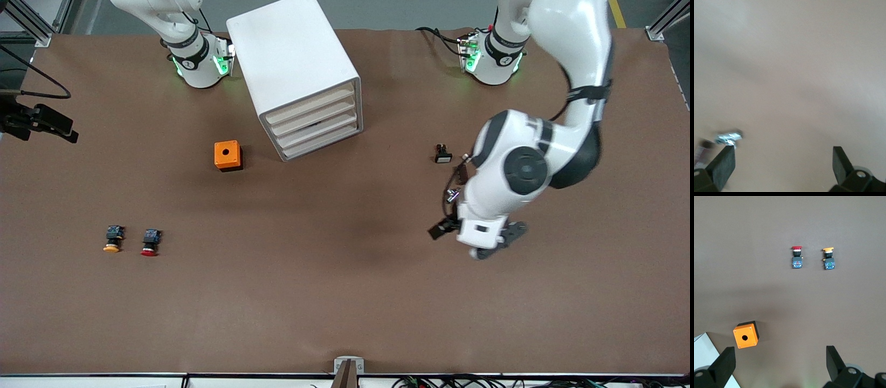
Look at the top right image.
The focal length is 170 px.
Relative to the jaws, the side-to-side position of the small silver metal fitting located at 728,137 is 5 in left.
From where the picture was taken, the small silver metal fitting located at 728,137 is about 15 in away.
